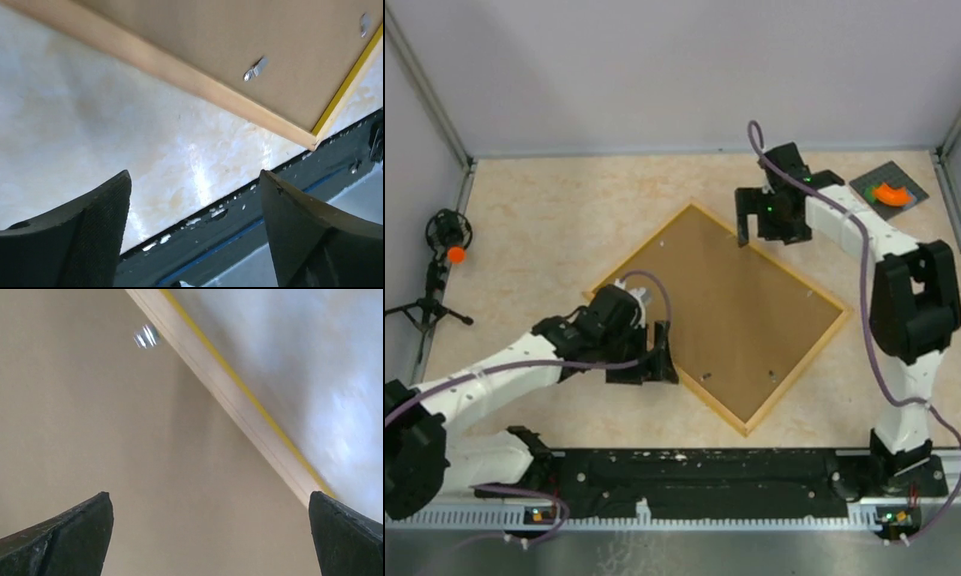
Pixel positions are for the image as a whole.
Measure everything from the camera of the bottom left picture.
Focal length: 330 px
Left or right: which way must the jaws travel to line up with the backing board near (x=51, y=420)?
Left, that's it.
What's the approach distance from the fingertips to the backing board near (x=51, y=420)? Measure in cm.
Still 8.7 cm.
